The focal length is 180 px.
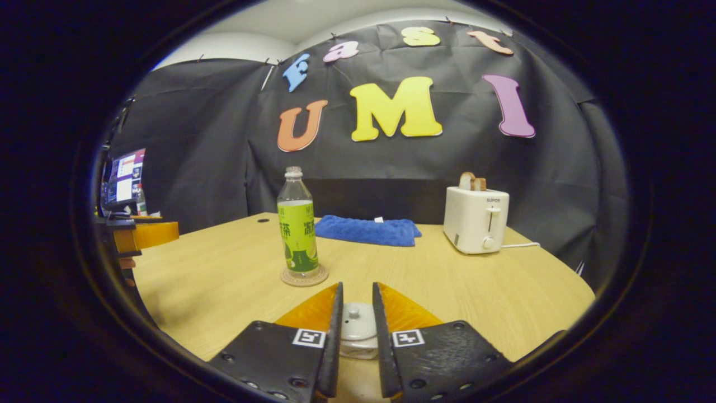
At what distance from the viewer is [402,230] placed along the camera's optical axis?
550 mm

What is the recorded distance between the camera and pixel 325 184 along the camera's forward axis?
2.472ft

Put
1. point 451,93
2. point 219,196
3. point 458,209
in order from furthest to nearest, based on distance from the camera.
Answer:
1. point 219,196
2. point 451,93
3. point 458,209

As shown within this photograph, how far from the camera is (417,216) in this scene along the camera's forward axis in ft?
2.072

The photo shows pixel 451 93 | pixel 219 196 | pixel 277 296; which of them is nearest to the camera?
pixel 277 296

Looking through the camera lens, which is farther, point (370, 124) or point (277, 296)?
point (370, 124)

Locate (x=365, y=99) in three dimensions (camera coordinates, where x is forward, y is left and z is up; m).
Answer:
(0.635, -0.026, 0.521)

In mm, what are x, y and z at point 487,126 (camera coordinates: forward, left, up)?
(429, -439, 312)

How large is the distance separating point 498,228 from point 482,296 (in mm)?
205

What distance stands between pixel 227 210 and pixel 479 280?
1194 mm

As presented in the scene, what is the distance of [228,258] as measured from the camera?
33.2 cm

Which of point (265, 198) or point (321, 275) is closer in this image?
point (321, 275)

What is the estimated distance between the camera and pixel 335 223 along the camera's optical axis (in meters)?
0.621

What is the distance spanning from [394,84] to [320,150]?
0.473 meters

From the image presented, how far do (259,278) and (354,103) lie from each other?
789 millimetres

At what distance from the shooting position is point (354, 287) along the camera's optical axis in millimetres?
269

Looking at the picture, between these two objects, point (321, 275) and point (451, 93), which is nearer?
point (321, 275)

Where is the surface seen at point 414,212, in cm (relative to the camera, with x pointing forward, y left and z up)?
(63.3, -20.1, -2.5)

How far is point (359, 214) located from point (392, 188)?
0.588 feet

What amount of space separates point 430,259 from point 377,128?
563 mm

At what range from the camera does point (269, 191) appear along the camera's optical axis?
90.7cm

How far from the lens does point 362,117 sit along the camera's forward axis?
0.655 m

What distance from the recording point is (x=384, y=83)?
0.585 meters
